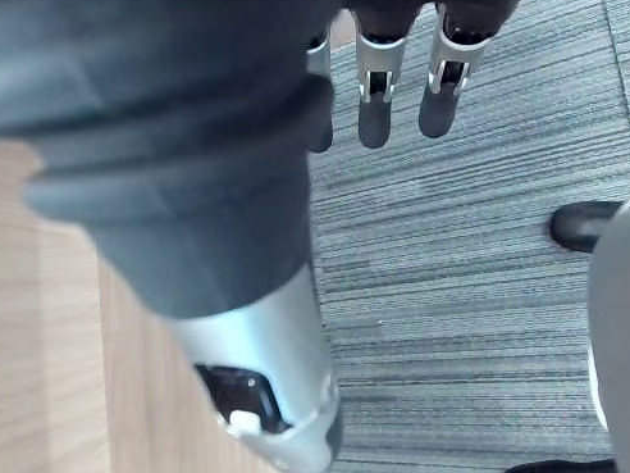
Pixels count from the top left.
<question>I'd like the distance from the camera to the grey striped carpet @ <469, 257>. Use a full sentence. Don't guess: give 'N/A' if it isn't shown.</question>
<answer>The range from the camera to the grey striped carpet @ <469, 257> is 0.577 metres.</answer>
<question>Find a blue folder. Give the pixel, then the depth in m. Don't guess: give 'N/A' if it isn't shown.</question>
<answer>N/A</answer>
<question>What is the depth value of the spot at pixel <199, 365>? Use a full sentence.</question>
<answer>The range from the camera to the spot at pixel <199, 365> is 0.066 metres.</answer>
<question>how far away is the spot at pixel <395, 200> from the camera in this shot
Use a full sentence.</question>
<answer>In this image, the depth of the spot at pixel <395, 200> is roughly 0.632 metres.</answer>
